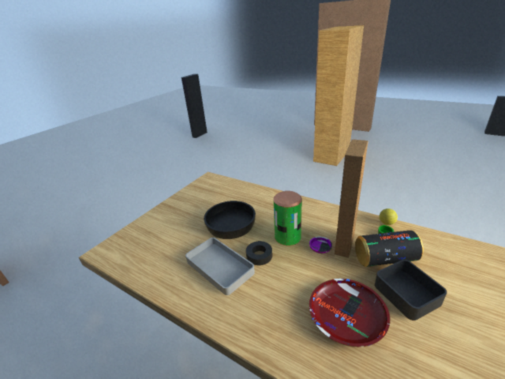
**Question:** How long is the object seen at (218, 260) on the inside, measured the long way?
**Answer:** Roughly 14.4 centimeters

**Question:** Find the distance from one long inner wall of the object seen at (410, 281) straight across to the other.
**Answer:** Roughly 7.9 centimeters

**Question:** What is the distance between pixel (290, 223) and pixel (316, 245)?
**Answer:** Roughly 9.4 centimeters

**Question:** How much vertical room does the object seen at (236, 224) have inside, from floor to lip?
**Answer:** Roughly 2.4 centimeters

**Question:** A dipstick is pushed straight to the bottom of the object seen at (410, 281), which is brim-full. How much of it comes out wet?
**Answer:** Roughly 3.0 centimeters

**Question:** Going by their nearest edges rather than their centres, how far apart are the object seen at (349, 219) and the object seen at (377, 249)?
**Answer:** Roughly 0.7 centimeters

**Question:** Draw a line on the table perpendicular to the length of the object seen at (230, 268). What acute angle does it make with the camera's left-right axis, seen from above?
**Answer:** Roughly 43°

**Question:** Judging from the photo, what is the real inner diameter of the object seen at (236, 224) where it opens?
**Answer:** Roughly 12.9 centimeters

